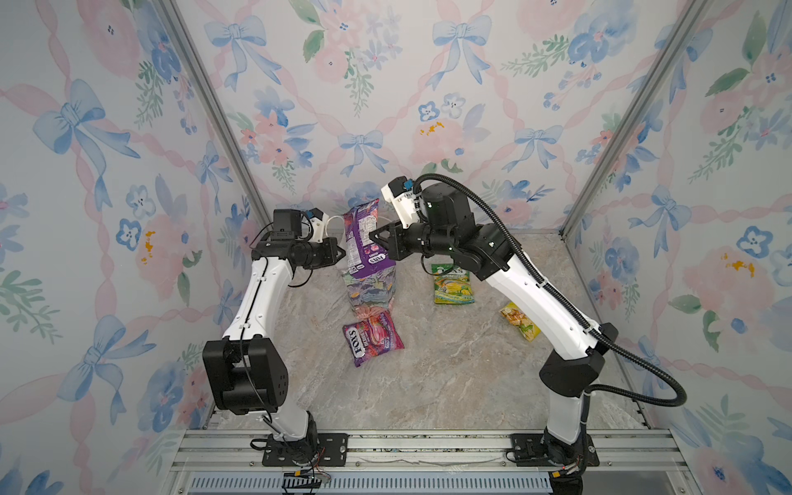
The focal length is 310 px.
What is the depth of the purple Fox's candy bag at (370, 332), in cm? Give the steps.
Edge pixels: (347, 340), (392, 323)
Physical size: about 14.2 cm
Apparent size = sqrt((392 - 347)^2 + (340 - 323)^2) = 48 px
Depth = focal length * physical size / apparent size = 310 * 14.2 / 48 = 91.7 cm
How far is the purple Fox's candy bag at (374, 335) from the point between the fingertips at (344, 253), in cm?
26.2
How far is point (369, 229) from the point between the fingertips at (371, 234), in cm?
1.2
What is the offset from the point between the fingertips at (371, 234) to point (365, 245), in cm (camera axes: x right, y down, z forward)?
-1.6, 2.2, 1.8
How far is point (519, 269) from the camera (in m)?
0.470
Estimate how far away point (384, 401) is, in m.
0.832
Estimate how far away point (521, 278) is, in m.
0.468
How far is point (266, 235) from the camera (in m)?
0.652
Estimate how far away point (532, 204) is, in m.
1.177
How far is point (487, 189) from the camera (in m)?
1.130
